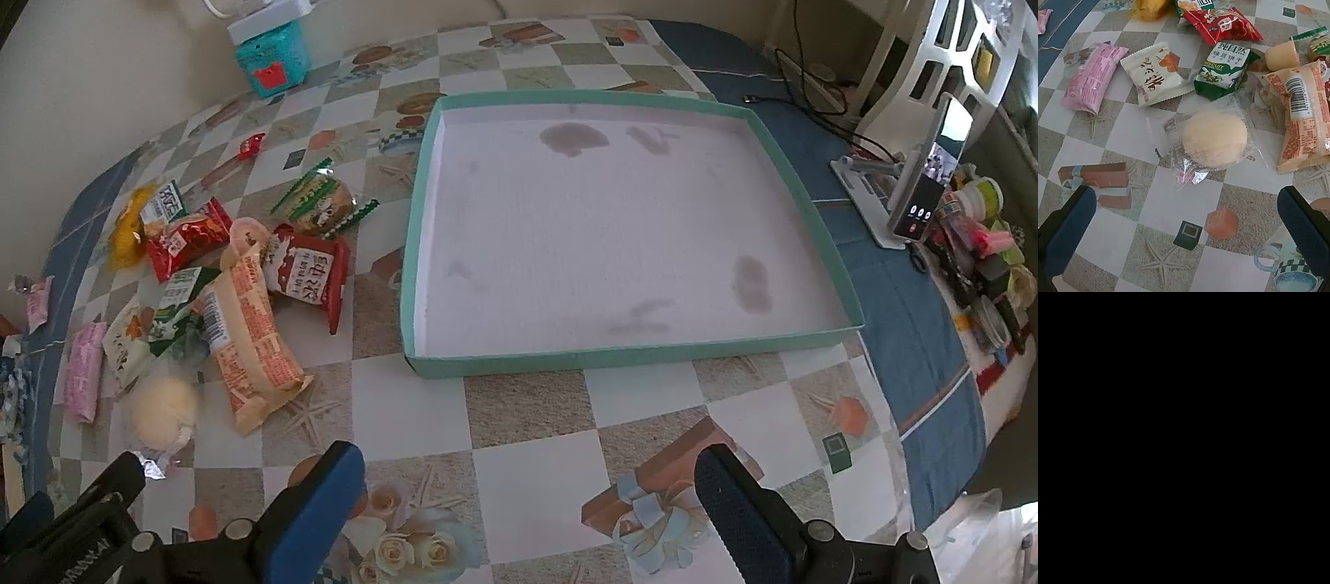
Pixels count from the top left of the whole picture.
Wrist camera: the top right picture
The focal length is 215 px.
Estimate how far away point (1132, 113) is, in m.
0.271
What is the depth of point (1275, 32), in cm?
29.7
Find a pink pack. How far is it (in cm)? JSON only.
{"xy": [1092, 81], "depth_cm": 25.9}
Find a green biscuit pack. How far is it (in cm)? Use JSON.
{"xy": [1223, 74], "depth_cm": 23.8}
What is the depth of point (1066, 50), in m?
0.351
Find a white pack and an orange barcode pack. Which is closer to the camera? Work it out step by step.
White pack: at (1157, 74), depth ≈ 26.3 cm
Orange barcode pack: at (1303, 116), depth ≈ 18.7 cm
Compare the depths: 18.7 < 26.3
Closer: orange barcode pack
